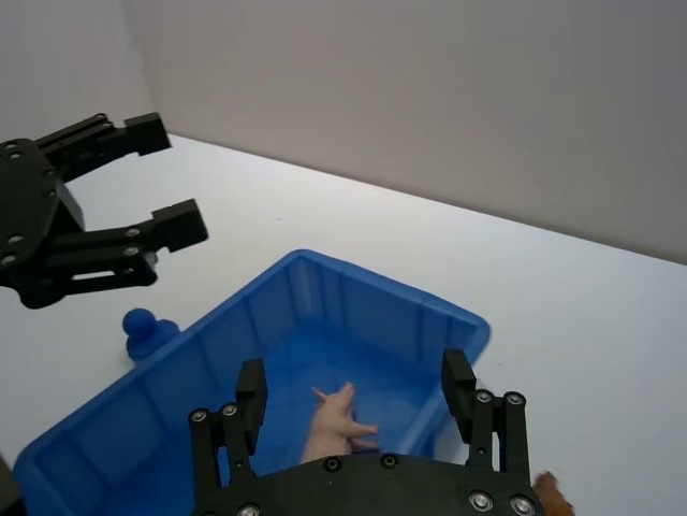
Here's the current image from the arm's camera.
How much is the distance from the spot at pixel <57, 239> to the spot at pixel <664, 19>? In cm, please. 45.8
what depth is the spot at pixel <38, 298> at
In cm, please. 16.5
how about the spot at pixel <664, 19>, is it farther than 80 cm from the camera nope
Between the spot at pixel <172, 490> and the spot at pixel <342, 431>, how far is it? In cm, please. 11.9
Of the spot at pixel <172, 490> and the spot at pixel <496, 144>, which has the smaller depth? spot at pixel <172, 490>
